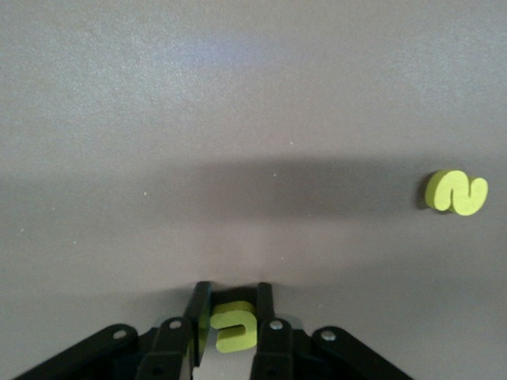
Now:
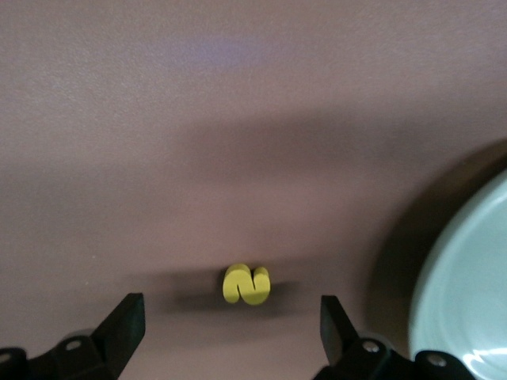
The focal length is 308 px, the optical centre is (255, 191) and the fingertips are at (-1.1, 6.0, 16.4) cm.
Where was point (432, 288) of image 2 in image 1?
out of view
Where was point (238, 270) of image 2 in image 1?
[455, 171]
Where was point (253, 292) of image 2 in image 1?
[467, 200]
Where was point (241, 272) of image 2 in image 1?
[458, 174]
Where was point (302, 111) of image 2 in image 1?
out of view
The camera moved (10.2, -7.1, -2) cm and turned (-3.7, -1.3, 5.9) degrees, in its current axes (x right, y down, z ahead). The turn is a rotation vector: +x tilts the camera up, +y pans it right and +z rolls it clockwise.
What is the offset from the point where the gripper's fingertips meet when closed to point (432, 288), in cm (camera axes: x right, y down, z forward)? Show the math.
In image 1: out of view, so can't triangulate
Depth ≈ 14.7 cm
Right of the camera ≈ 8.6 cm
Down from the camera ≈ 4.7 cm
Offset = (right, down, depth) - fingertips = (8.6, 4.7, 14.7) - (-1.1, 6.0, 16.4) = (9.7, -1.3, -1.7) cm
Is that point where the fingertips would close? no
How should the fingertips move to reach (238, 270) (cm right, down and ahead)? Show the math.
In image 1: (455, 171)
Lens distortion: small
With the camera's turn undone = (455, 171) rotated by (3.7, 1.3, -5.9) degrees = (463, 129)
Disparity in x = 463 - 238 = 225 px
Pixels from centre = 463 - 255 = 208 px
Depth = (focal length × move right - pixels from centre × move ahead) / disparity = (308 × 10.2 - 208 × (-2)) / 225 = (3141.6 - (-416)) / 225 = 3557.6 / 225 = 15.8 cm
Right of the camera = (x - centre x) × depth / focal length = (238 - 255) × 15.8 / 308 = -0.9 cm
Down from the camera = (y - centre y) × depth / focal length = (270 - 191) × 15.8 / 308 = 4.1 cm
Offset = (right, down, depth) - fingertips = (-0.9, 4.1, 15.8) - (-1.1, 6.0, 16.4) = (0.2, -1.9, -0.6) cm
Is that point where the fingertips would close? no
